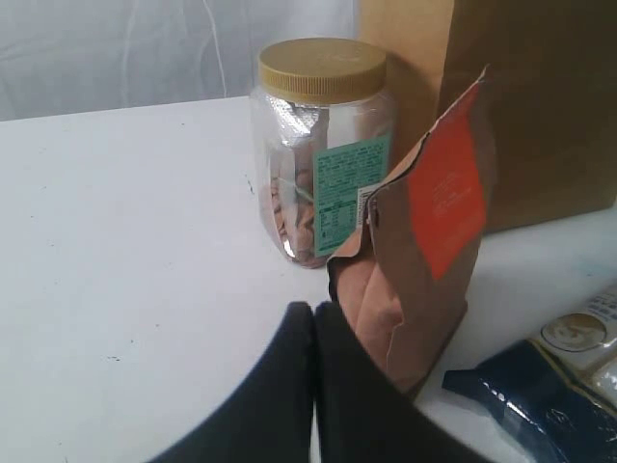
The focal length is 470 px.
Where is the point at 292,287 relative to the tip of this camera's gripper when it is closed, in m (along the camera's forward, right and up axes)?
(0.254, -0.013, -0.029)

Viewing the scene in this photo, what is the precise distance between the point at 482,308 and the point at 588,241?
14.0 centimetres

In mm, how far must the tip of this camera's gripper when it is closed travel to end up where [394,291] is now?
106

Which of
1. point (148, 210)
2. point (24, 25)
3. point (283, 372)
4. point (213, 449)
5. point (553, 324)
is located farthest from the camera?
point (24, 25)

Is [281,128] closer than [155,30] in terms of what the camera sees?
Yes

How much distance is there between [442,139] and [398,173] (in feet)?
0.139

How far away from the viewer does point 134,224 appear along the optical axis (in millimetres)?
451

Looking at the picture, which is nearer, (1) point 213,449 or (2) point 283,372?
(1) point 213,449

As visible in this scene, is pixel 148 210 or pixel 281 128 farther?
pixel 148 210

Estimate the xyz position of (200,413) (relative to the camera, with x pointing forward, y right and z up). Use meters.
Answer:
(0.286, -0.064, -0.121)

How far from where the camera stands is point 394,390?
0.258 feet

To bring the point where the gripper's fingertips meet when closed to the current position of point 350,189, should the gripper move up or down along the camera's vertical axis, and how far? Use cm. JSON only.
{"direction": "up", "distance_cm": 4.7}

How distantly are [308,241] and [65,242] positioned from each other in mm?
224

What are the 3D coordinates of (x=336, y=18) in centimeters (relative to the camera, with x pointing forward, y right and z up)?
(75.4, 4.7, 30.2)

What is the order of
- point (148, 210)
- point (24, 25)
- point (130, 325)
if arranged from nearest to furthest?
point (130, 325), point (148, 210), point (24, 25)

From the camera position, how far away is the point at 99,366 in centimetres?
31.6

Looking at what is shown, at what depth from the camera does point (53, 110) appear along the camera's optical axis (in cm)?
75.1

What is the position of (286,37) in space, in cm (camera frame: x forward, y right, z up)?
(75.8, -3.2, 27.5)

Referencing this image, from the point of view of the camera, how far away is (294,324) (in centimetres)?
10.1

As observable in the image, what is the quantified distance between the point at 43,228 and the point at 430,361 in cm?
36.4

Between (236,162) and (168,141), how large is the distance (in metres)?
0.109

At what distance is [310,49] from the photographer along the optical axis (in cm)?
35.8

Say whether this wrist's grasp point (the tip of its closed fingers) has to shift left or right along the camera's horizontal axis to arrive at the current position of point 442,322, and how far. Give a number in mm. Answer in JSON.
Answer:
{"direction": "right", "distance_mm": 80}

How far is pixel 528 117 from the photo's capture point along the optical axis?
35.1cm

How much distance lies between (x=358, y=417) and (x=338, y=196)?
28.6cm

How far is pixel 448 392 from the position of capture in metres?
0.298

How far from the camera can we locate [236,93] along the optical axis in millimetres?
790
